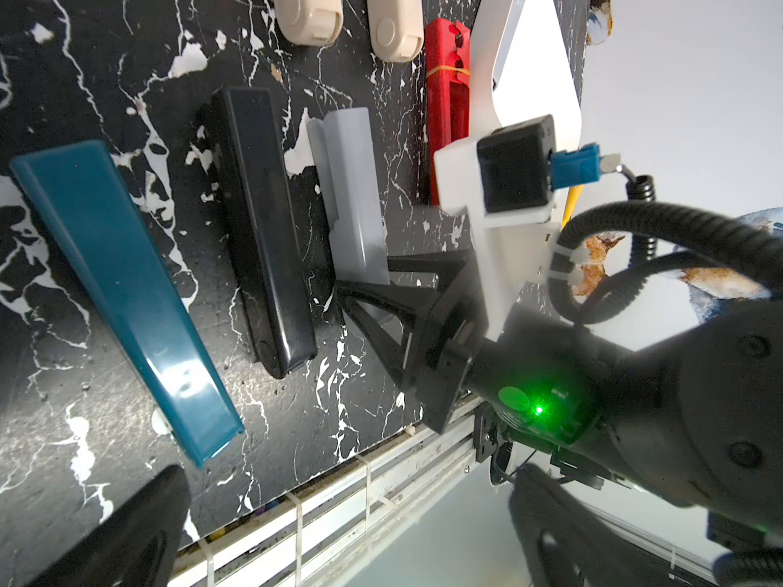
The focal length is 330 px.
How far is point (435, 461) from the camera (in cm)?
37.4
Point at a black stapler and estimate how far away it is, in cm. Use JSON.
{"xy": [262, 235], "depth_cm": 16.2}
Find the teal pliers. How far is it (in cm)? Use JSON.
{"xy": [127, 297], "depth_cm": 12.5}
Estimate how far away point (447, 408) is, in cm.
16.3
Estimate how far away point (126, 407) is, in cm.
15.9
